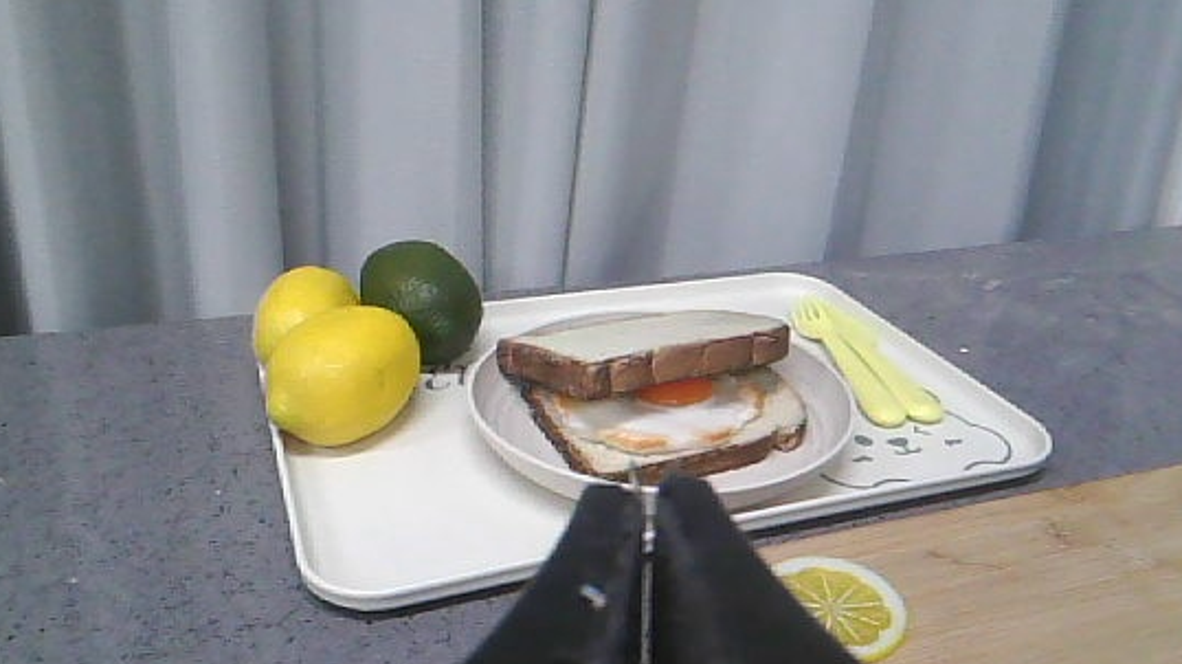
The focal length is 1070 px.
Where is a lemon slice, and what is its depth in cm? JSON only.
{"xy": [849, 599], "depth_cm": 42.2}
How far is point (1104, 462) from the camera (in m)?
0.566
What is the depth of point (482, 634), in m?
0.419
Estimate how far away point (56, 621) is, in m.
0.414
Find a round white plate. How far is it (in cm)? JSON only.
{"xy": [502, 418], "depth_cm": 56.9}
